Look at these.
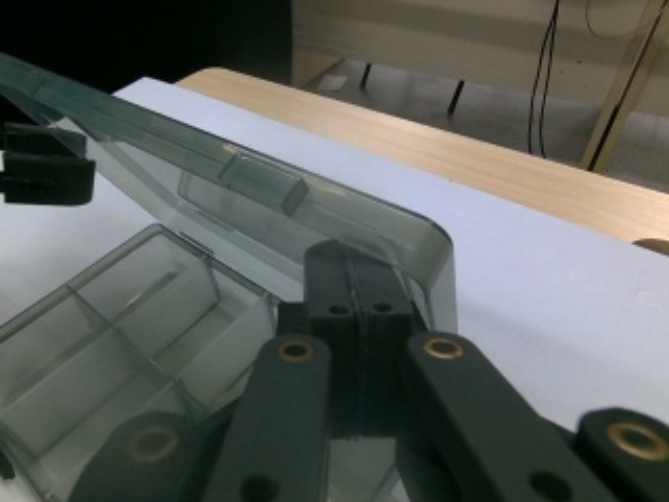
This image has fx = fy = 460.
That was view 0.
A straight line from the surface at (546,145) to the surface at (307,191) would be 1679 millimetres long.
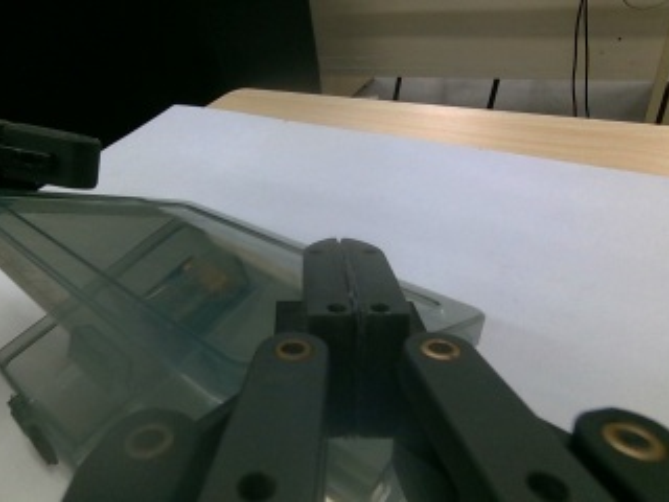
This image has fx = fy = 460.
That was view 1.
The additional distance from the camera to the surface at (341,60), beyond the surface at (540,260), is 1365 millimetres.
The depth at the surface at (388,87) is 2115 millimetres.
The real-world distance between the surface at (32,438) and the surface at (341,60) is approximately 1626 millimetres.
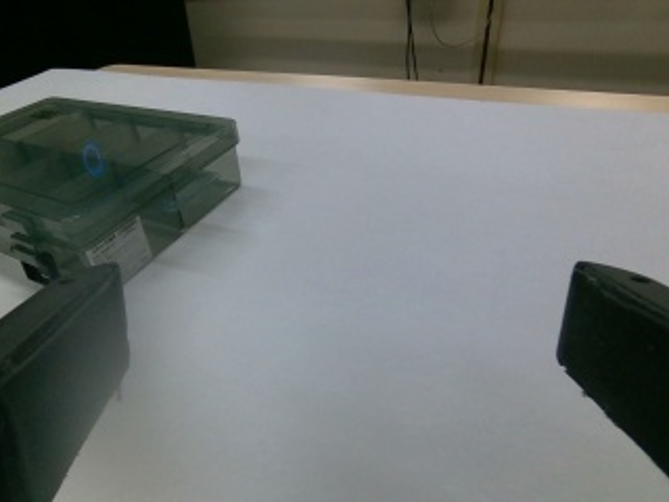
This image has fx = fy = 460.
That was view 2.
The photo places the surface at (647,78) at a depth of 1328 millimetres.
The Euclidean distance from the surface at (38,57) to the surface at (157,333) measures 1067 millimetres.
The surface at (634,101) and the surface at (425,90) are 192 millimetres apart.
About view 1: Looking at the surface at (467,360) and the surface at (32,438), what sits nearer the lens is the surface at (467,360).
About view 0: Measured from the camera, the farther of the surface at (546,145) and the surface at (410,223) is the surface at (546,145).
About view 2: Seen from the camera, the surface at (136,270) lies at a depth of 239 millimetres.
